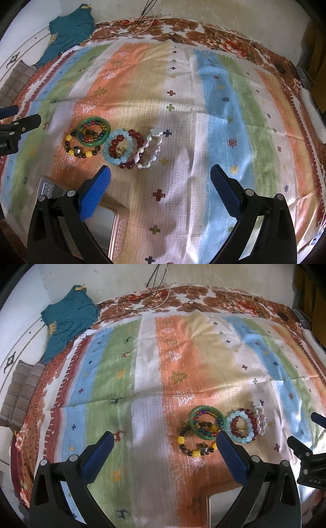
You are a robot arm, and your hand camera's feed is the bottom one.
Query: Estimate how far from the lens the spot at pixel <129, 459> is. Tell me briefly.
Result: It's 8.0 inches away.
Query: Let me know how far beyond the spot at pixel <65, 438> the spot at pixel <258, 369> sits along the viewing direction. Tell me briefly.
Result: Estimated 2.0 inches.
Query: Less than 4 inches between the lens and the spot at pixel <230, 437>?
Result: No
